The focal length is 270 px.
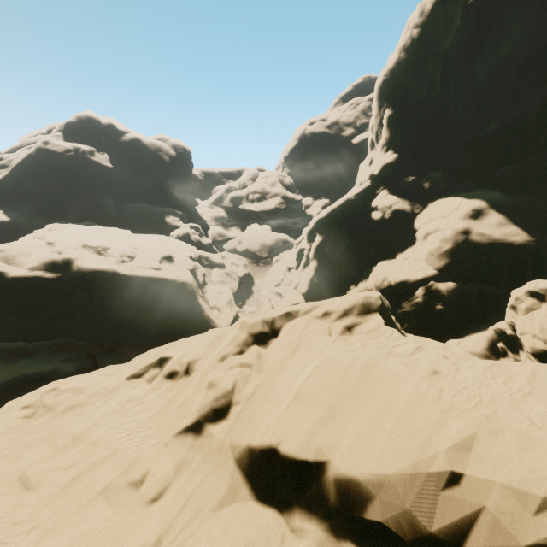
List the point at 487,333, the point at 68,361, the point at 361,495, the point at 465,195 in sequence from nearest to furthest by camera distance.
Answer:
the point at 361,495 → the point at 487,333 → the point at 465,195 → the point at 68,361

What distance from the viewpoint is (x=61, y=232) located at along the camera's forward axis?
38.0 meters

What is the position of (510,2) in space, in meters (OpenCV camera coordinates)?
(22.49, -25.73, 25.94)

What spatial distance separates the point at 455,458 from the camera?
5039mm

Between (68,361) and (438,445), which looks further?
(68,361)

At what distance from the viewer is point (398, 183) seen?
3403 cm

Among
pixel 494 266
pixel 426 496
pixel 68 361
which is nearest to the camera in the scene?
pixel 426 496

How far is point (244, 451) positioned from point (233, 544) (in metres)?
1.76

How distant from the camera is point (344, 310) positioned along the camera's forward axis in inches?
431

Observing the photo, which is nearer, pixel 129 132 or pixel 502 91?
pixel 502 91

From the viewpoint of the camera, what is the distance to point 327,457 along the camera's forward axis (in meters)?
5.98

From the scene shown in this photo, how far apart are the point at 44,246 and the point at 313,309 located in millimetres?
36423

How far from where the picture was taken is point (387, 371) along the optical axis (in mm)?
7117

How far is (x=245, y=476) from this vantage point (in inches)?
282

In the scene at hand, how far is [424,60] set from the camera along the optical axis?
3247 centimetres

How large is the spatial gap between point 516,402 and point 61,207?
7310 centimetres

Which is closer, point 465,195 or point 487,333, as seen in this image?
point 487,333

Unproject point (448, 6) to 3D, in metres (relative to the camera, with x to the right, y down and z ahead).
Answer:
(19.12, -29.22, 29.92)

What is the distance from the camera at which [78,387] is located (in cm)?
1085

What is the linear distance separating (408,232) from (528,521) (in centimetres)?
3083

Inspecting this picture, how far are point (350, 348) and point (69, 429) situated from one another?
32.8ft

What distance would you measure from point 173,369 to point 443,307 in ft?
79.8

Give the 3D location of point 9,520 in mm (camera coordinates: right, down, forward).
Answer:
(-6914, 6488, 7172)
